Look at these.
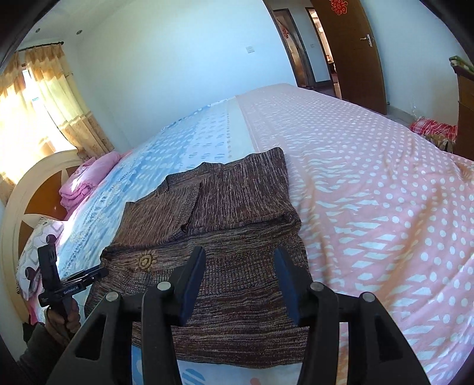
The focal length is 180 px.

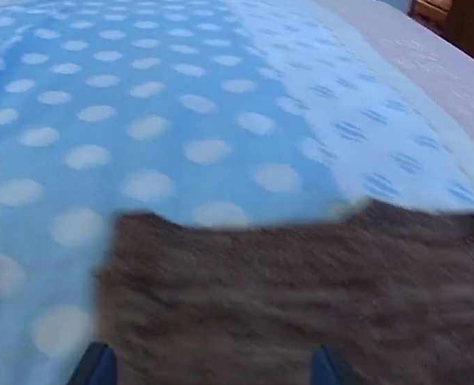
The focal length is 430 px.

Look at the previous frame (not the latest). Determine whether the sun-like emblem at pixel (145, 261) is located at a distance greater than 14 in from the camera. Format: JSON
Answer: {"value": false}
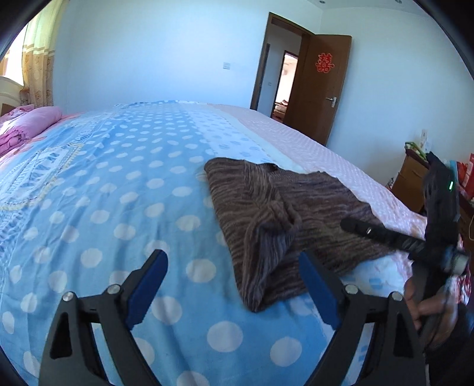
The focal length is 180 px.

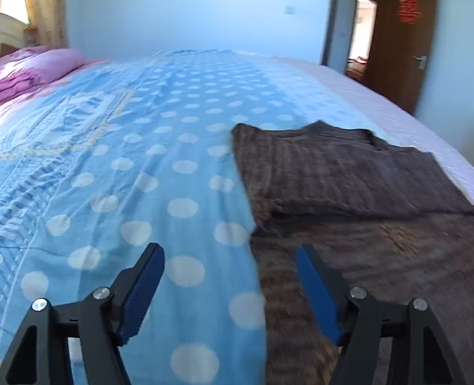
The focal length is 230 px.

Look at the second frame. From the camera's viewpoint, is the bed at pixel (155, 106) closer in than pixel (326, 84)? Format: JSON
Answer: {"value": true}
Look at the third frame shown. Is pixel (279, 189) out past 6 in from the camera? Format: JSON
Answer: {"value": true}
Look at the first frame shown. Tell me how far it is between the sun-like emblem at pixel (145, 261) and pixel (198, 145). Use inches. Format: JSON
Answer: {"value_in": 17.3}
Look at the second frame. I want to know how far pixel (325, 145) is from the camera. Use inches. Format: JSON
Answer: {"value_in": 13.5}
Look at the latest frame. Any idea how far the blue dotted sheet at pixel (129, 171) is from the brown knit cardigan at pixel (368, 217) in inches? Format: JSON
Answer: {"value_in": 11.0}
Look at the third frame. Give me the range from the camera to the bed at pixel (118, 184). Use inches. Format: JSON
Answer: {"value_in": 10.8}
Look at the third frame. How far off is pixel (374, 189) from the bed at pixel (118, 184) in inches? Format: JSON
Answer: {"value_in": 27.0}
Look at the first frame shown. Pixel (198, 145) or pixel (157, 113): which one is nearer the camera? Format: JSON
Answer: {"value": "pixel (198, 145)"}
